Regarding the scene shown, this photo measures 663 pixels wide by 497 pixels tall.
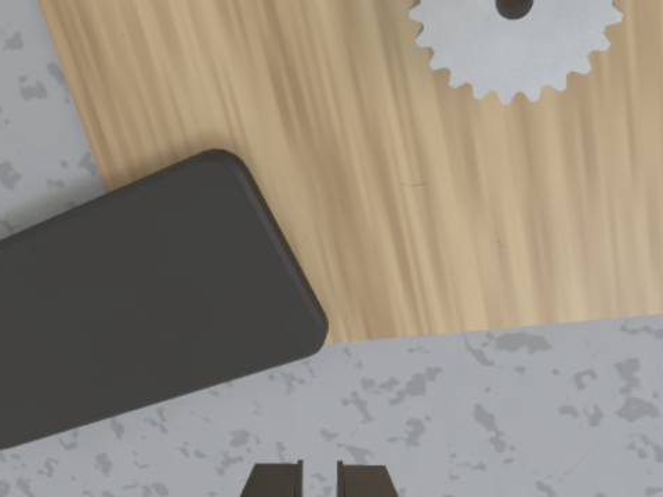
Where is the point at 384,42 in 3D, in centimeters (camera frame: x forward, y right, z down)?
(21.3, 1.4, -5.5)

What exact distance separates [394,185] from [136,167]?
80 millimetres

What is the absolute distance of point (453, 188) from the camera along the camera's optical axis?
0.228 meters

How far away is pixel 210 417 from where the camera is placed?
287 millimetres

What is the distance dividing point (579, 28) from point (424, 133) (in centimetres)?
5.2

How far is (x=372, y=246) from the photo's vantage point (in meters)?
0.241

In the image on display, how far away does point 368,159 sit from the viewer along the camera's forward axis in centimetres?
22.9

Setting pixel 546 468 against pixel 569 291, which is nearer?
pixel 569 291

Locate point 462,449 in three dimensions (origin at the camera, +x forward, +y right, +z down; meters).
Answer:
(0.272, 0.044, 0.068)

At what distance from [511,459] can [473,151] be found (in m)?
0.111

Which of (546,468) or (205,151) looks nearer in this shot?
(205,151)

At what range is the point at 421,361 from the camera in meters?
0.259

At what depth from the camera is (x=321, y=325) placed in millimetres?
248

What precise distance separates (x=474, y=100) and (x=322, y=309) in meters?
0.081

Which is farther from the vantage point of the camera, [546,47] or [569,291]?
[569,291]

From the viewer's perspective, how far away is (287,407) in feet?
0.912

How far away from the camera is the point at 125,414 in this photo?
11.58 inches

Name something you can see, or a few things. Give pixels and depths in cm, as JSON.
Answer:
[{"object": "phone", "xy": [113, 305], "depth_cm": 25.9}]
